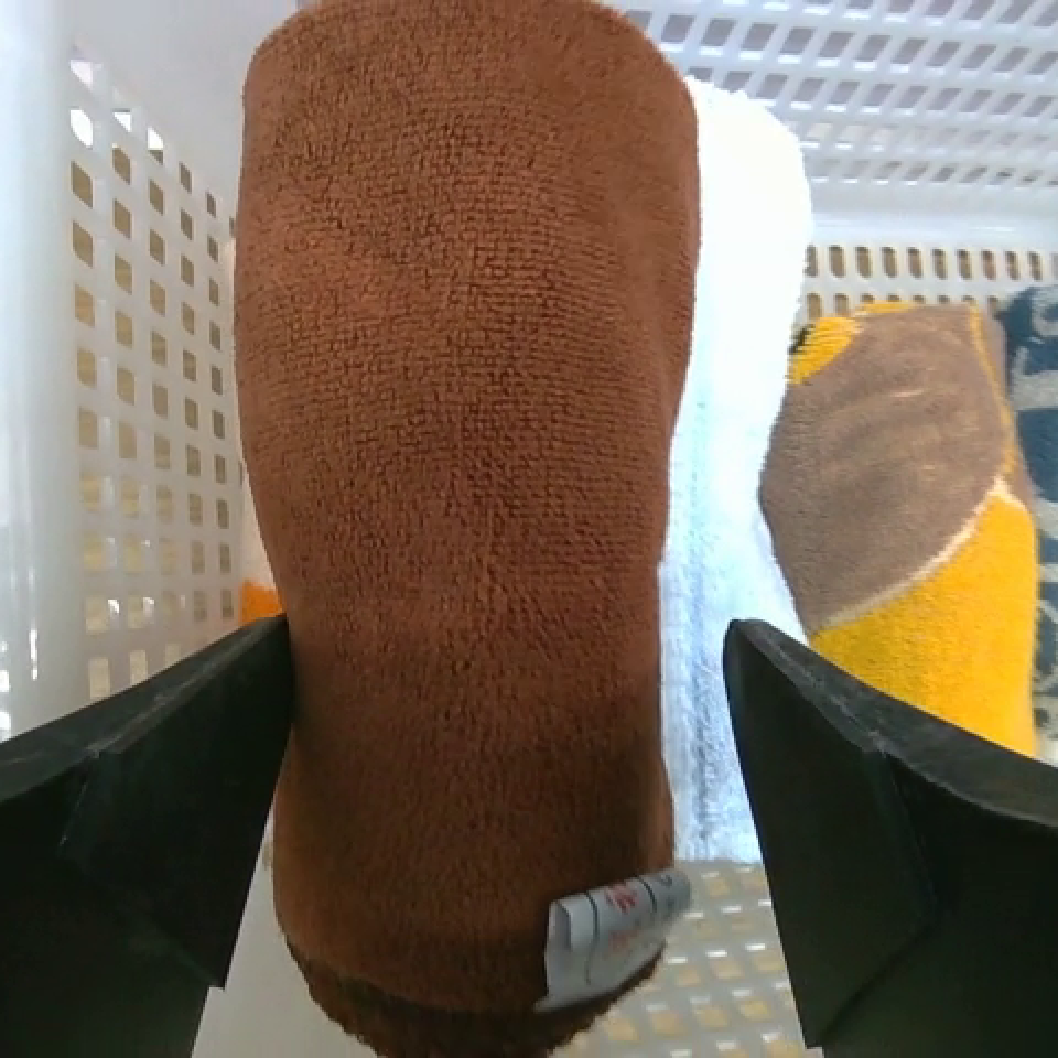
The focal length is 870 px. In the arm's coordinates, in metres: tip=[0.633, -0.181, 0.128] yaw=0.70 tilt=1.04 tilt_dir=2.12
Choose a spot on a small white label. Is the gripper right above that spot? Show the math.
Small white label: pixel (609, 931)
Spot straight below the gripper: (510, 635)
Error right in the picture: about 0.006 m
Error up in the picture: about -0.039 m
Picture right, in the arm's axes = (cos(yaw), sin(yaw)) = (cos(0.70), sin(0.70)) = (0.765, 0.644)
Picture up, in the arm's axes = (-sin(yaw), cos(yaw)) = (-0.644, 0.765)
Move = error right * picture right + error up * picture up = 0.006 * (0.765, 0.644) + (-0.039) * (-0.644, 0.765) = (0.030, -0.026) m
Target = tip + move = (0.633, -0.181) + (0.030, -0.026) = (0.663, -0.207) m
Length of the move = sqrt(0.030^2 + (-0.026)^2) = 0.040 m
Lined up (within 0.02 m)? 0.040 >= 0.02, so no
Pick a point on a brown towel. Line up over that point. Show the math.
Brown towel: pixel (472, 197)
Spot straight below the gripper: (510, 635)
Error right in the picture: about -0.014 m
Error up in the picture: about 0.058 m
Picture right, in the arm's axes = (cos(yaw), sin(yaw)) = (cos(0.70), sin(0.70)) = (0.765, 0.644)
Picture up, in the arm's axes = (-sin(yaw), cos(yaw)) = (-0.644, 0.765)
Move = error right * picture right + error up * picture up = -0.014 * (0.765, 0.644) + 0.058 * (-0.644, 0.765) = (-0.048, 0.035) m
Target = tip + move = (0.633, -0.181) + (-0.048, 0.035) = (0.585, -0.146) m
Length of the move = sqrt((-0.048)^2 + 0.035^2) = 0.059 m
Lined up already (within 0.02 m)? 0.059 >= 0.02, so no
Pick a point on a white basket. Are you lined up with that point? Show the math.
White basket: pixel (1001, 144)
Spot straight below the gripper: (510, 635)
Error right in the picture: about 0.155 m
Error up in the picture: about 0.141 m
Picture right, in the arm's axes = (cos(yaw), sin(yaw)) = (cos(0.70), sin(0.70)) = (0.765, 0.644)
Picture up, in the arm's axes = (-sin(yaw), cos(yaw)) = (-0.644, 0.765)
Move = error right * picture right + error up * picture up = 0.155 * (0.765, 0.644) + 0.141 * (-0.644, 0.765) = (0.028, 0.208) m
Target = tip + move = (0.633, -0.181) + (0.028, 0.208) = (0.661, 0.027) m
Length of the move = sqrt(0.028^2 + 0.208^2) = 0.210 m
Lined up (within 0.02 m)? 0.210 >= 0.02, so no
